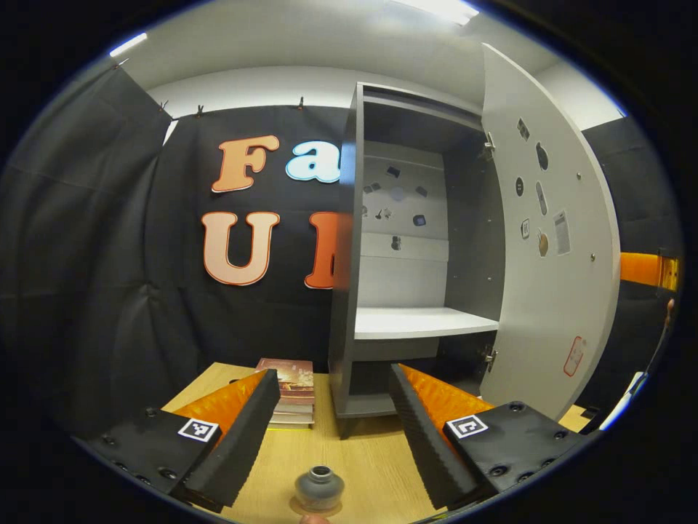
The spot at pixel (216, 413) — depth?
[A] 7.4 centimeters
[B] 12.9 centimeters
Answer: [A]
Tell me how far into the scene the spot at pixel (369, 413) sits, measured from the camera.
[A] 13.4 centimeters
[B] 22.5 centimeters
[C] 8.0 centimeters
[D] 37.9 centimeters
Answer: [D]
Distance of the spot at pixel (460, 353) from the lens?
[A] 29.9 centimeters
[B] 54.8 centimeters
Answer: [B]
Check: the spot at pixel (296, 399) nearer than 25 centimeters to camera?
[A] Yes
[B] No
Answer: [B]
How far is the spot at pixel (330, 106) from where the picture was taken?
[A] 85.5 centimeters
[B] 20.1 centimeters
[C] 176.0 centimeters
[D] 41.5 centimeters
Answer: [A]
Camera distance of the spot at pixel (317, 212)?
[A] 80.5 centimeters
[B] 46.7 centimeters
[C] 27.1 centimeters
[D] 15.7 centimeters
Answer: [A]
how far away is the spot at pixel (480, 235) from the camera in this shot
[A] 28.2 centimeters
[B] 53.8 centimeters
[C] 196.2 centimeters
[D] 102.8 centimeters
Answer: [B]
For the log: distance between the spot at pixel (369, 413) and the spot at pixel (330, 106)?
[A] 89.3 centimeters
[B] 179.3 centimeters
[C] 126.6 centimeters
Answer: [C]
